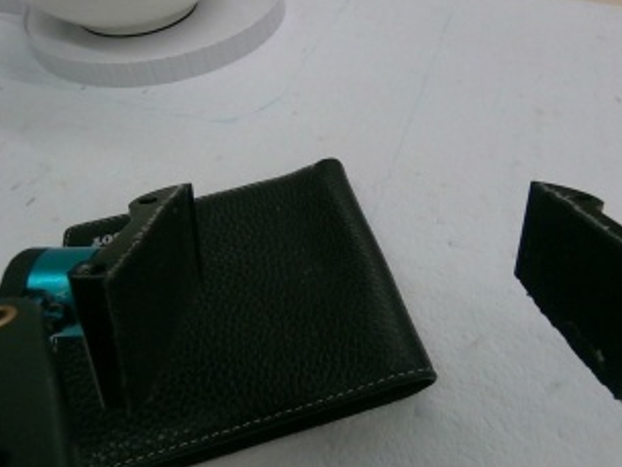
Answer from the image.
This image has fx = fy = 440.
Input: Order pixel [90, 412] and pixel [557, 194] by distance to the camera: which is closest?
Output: pixel [557, 194]
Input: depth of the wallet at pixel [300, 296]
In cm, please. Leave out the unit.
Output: 14.9
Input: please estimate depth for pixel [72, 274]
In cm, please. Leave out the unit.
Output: 7.2
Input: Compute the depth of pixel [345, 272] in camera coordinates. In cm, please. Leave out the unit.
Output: 15.2
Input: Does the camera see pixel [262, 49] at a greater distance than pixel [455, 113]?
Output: yes
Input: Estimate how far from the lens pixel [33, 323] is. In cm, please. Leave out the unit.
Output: 6.5
